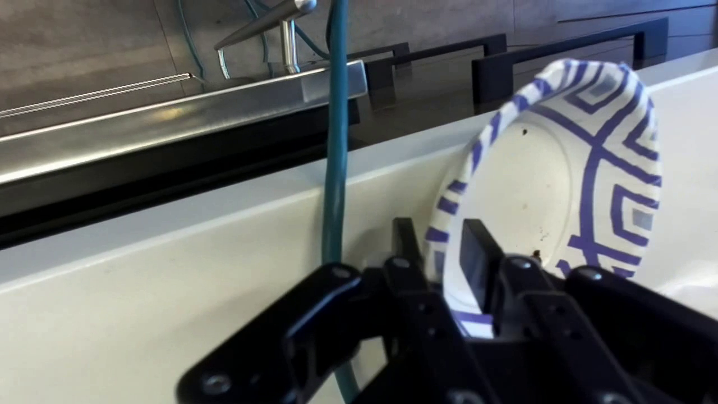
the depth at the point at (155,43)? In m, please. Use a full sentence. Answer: Seen from the camera, the point at (155,43) lies at a depth of 0.861 m.
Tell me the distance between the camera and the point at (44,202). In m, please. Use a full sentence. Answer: The camera is separated from the point at (44,202) by 0.191 m.
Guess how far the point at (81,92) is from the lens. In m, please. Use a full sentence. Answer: The range from the camera to the point at (81,92) is 0.842 m.
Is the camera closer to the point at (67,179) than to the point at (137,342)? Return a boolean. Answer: False
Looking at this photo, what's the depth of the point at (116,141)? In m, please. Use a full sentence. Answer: Looking through the camera, the point at (116,141) is about 0.187 m away.
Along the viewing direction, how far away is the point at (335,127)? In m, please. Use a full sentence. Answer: The z-distance from the camera to the point at (335,127) is 0.177 m.
